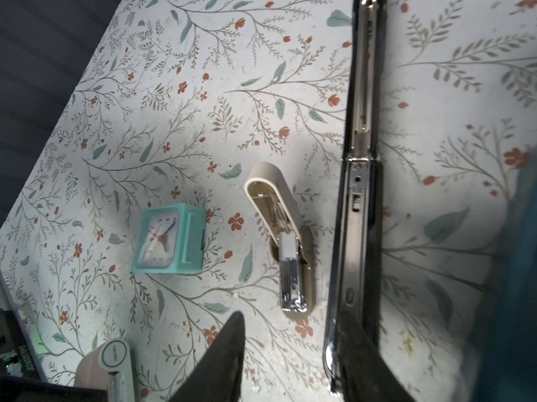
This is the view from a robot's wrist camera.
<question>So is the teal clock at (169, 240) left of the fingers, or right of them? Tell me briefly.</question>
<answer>Looks like left.</answer>
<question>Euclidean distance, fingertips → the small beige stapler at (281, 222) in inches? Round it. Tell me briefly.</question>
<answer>3 inches, roughly.</answer>
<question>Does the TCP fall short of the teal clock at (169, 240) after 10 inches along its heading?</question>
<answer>no</answer>
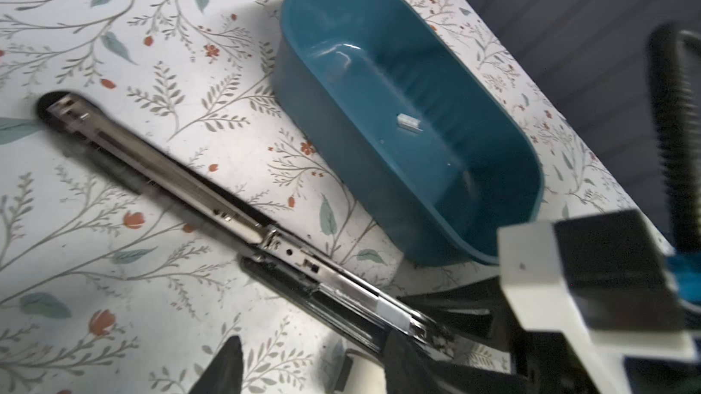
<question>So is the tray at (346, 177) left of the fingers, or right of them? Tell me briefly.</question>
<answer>Looks like right.</answer>
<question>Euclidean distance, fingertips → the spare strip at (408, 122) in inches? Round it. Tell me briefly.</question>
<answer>10 inches, roughly.</answer>
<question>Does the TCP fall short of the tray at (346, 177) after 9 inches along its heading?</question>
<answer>no</answer>
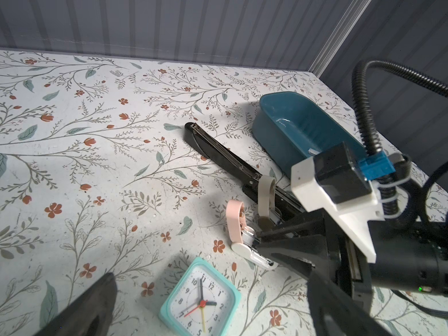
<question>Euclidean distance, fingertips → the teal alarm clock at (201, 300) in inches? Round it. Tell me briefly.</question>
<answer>4 inches, roughly.</answer>
